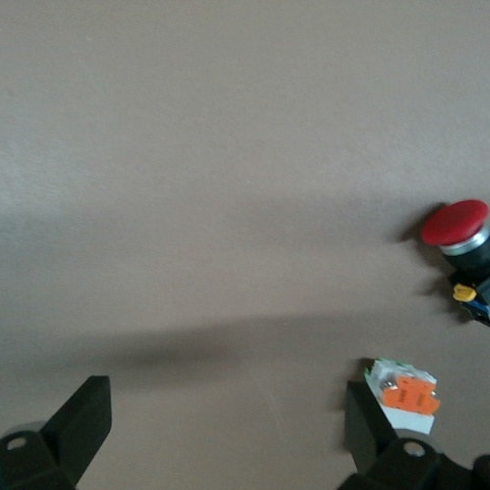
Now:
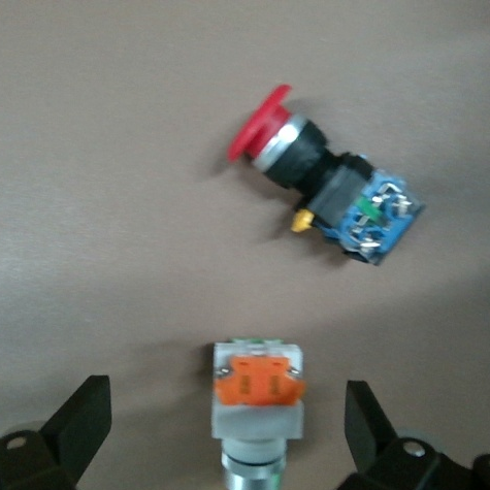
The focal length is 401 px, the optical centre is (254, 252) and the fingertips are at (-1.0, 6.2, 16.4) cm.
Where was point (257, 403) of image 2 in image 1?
[406, 409]
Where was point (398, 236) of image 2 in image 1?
out of view
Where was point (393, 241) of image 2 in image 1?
out of view
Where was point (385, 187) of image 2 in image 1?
out of view
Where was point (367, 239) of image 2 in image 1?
out of view
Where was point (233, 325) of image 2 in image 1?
[378, 347]
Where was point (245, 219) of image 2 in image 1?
[410, 276]
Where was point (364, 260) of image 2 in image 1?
out of view
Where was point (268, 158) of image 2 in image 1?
[459, 249]
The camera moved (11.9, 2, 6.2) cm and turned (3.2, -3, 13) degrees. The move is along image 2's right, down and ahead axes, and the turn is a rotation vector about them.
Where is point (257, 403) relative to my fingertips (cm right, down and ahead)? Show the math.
Same point in image 1: (406, 409)
Lens distortion: small
With the camera's turn undone = (406, 409) rotated by (-3.2, 3, -13) degrees = (470, 397)
Shift in x = 470 − 257 = 213 px
Pixels from centre = 470 − 254 = 216 px
Depth = (focal length × move right − pixels from centre × move ahead) ÷ shift = (401 × 11.9 − 216 × 6.2) ÷ 213 = (4771.9 − 1339.2) ÷ 213 = 3432.7 ÷ 213 = 16.1 cm
Right of the camera = (x − centre x) × depth ÷ focal length = (257 − 254) × 16.1 ÷ 401 = 0.1 cm
Down from the camera = (y − centre y) × depth ÷ focal length = (403 − 252) × 16.1 ÷ 401 = 6.1 cm
From the fingertips = (right, down, depth) − fingertips = (0.1, 6.1, 16.1) − (-1.0, 6.2, 16.4) = (1.1, -0.1, -0.3) cm
Would closing now pinch that exact spot? yes
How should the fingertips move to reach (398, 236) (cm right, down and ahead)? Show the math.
Same point in image 1: out of view, so can't triangulate
Depth ≈ 16.1 cm
Right of the camera = (x − centre x) × depth ÷ focal length = (398 − 254) × 16.1 ÷ 401 = 5.8 cm
Down from the camera = (y − centre y) × depth ÷ focal length = (236 − 252) × 16.1 ÷ 401 = -0.6 cm
From the fingertips = (right, down, depth) − fingertips = (5.8, -0.6, 16.1) − (-1.0, 6.2, 16.4) = (6.8, -6.8, -0.3) cm
Would closing now pinch that exact spot? no
